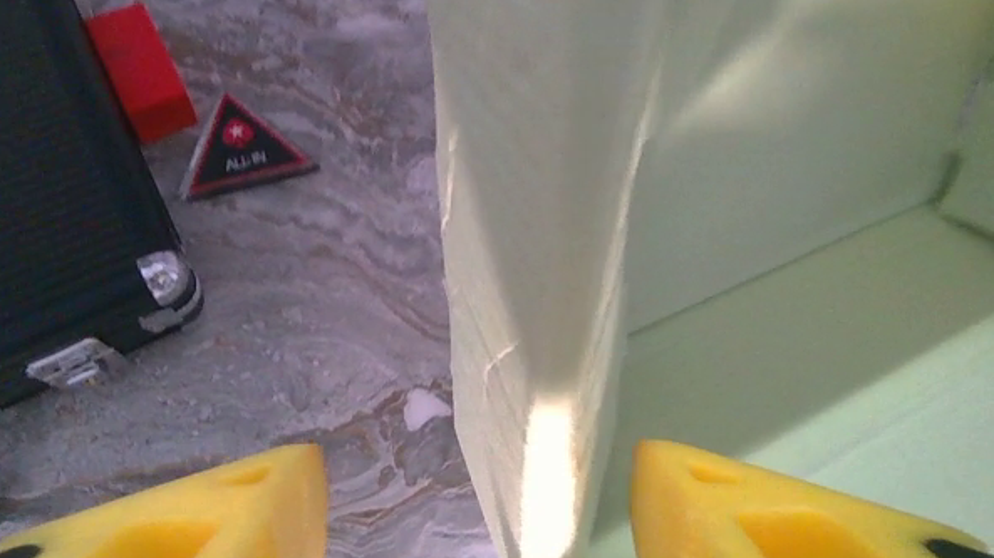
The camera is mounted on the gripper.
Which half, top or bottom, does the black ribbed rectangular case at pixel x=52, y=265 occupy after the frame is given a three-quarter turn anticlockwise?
Top.

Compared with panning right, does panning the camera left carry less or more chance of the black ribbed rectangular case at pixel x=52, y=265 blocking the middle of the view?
More.

